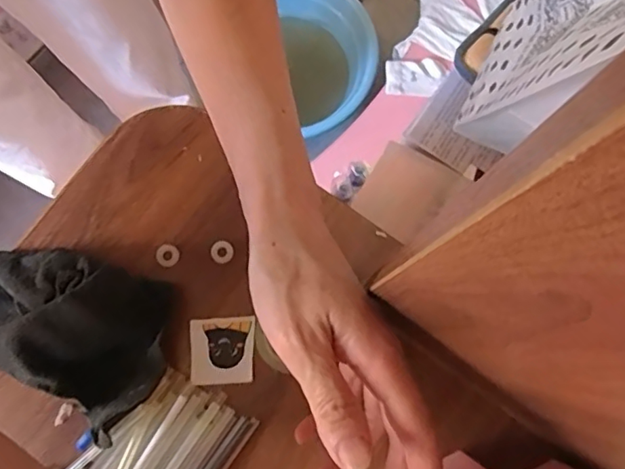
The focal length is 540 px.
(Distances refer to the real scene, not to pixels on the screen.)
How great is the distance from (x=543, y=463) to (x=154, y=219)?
11.34 inches

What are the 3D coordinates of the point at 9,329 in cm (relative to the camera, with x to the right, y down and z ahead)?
(-18.2, 5.7, 32.1)

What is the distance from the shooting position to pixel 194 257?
35.1 cm

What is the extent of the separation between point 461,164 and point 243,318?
467mm

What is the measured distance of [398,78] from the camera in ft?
3.278

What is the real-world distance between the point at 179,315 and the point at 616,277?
29.7cm

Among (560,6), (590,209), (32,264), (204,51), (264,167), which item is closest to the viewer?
(590,209)

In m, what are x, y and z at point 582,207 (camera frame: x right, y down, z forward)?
(0.032, -0.003, 0.064)

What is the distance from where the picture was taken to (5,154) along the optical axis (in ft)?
2.305

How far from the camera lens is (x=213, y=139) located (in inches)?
14.56

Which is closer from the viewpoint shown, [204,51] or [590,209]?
[590,209]

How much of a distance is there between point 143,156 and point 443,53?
79.6cm

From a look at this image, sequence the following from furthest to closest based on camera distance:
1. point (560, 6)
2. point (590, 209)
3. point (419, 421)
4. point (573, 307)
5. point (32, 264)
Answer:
point (32, 264)
point (419, 421)
point (560, 6)
point (573, 307)
point (590, 209)

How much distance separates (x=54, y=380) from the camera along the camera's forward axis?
315 millimetres

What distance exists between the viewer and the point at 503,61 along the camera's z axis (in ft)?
0.811

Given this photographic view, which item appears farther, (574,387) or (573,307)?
(574,387)

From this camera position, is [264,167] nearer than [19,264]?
Yes

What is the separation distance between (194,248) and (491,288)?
0.853 feet

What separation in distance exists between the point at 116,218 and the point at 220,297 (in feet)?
0.291

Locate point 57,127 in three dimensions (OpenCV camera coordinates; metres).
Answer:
(-0.354, -0.149, 0.745)

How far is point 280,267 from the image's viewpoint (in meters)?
0.240

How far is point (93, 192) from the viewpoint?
14.19 inches

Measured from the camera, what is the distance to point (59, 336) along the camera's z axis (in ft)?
1.044
